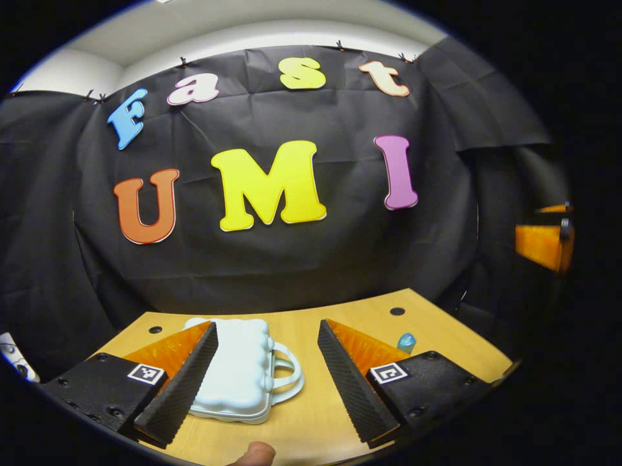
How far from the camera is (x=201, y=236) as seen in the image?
23.26 inches

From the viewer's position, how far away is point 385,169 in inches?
25.25

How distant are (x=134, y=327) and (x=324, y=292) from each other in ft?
2.333

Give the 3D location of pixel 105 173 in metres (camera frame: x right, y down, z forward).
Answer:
(-0.827, -0.298, 0.505)

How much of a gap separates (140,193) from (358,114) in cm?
85.7

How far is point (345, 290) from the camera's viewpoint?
26.76 inches

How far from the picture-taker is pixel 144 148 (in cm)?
53.4

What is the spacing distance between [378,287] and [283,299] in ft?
1.108

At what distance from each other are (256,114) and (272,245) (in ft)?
1.646

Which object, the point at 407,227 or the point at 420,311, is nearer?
the point at 420,311

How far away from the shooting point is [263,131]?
0.580 m

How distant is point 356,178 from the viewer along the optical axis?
629mm

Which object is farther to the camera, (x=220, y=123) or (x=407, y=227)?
(x=407, y=227)

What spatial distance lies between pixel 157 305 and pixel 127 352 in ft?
0.946

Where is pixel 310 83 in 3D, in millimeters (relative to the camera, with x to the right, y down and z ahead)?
(33, -628, 580)

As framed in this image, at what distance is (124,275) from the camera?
1.775 feet

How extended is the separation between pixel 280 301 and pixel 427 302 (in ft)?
1.671

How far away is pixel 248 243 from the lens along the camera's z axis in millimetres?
603

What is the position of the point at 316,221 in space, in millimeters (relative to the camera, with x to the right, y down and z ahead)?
(17, -39, 629)

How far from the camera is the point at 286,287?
2.121 feet
